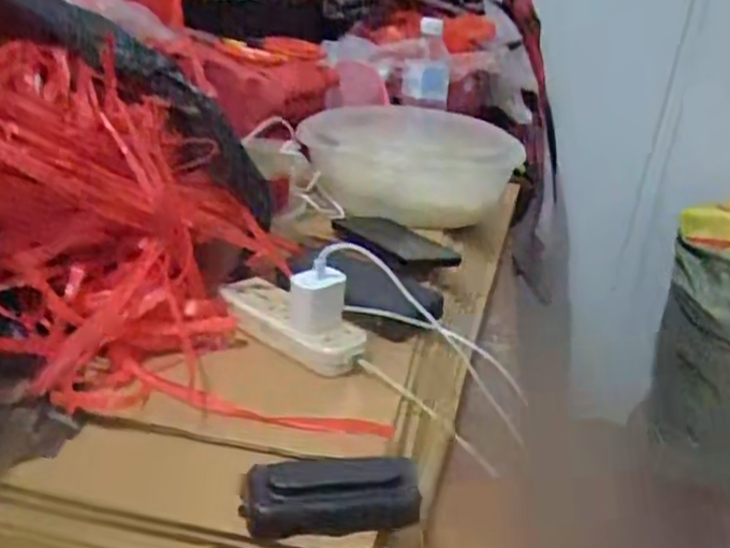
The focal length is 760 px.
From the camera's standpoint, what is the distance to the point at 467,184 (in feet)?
3.166

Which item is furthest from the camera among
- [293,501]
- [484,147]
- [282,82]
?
[282,82]

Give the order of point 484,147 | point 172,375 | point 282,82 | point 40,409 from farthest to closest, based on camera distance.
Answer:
point 282,82 > point 484,147 > point 172,375 > point 40,409

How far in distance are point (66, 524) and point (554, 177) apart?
119.8 centimetres

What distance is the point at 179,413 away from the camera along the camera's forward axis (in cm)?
53.6

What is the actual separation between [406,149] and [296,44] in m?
0.304

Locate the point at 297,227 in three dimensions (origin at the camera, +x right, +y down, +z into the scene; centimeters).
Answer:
(-7.5, -5.3, 86.6)

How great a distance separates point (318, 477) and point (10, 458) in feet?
0.630

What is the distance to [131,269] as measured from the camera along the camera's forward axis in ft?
1.974

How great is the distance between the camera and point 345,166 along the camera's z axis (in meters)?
0.918

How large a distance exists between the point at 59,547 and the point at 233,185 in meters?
0.331

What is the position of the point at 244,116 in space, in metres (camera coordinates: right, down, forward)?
(-0.183, -0.239, 1.173)

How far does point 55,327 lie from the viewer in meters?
0.555

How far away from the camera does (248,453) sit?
515mm

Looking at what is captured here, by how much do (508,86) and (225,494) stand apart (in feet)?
3.826

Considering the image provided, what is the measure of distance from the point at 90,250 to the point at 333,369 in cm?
20.4

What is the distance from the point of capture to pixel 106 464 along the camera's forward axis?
0.495 meters

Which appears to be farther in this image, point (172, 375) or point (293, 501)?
point (172, 375)

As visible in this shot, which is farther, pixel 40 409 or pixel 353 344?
pixel 353 344

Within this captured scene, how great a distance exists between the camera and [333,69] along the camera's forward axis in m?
1.167

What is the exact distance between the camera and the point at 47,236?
577 millimetres

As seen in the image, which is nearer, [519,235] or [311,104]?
[311,104]

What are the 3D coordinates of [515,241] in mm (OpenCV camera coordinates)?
(308, -67, 1542)
